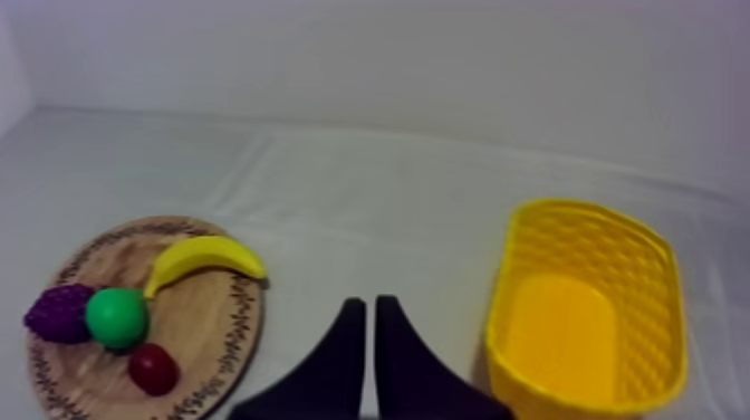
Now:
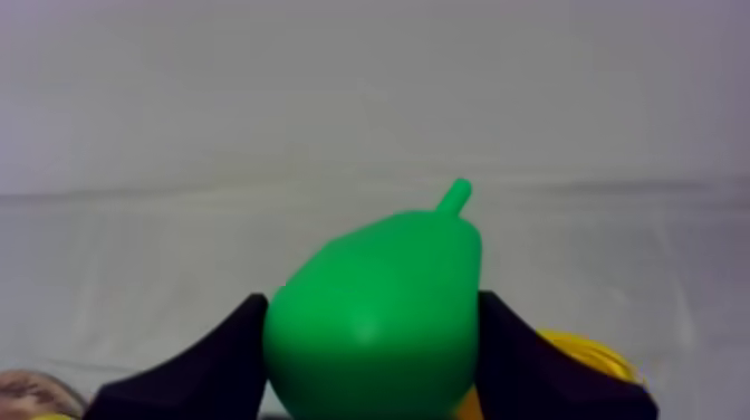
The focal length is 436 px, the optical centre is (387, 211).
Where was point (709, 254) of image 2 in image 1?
[736, 239]
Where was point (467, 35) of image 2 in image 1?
[567, 44]
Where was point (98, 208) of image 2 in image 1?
[269, 127]
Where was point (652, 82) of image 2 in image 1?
[690, 97]
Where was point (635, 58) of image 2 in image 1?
[677, 77]
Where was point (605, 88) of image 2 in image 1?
[656, 98]
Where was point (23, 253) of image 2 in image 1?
[191, 145]
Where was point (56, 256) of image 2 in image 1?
[224, 150]
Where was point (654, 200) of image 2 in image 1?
[694, 196]
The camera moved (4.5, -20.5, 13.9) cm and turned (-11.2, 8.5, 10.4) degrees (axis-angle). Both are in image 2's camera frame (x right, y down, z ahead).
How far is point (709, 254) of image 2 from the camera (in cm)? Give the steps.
In image 1: (736, 239)
Lens distortion: too large to triangulate
Depth by eye ≈ 42.9 cm
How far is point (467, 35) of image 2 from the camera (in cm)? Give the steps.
In image 1: (567, 44)
Lens distortion: too large to triangulate
Depth by eye ≈ 35.6 cm
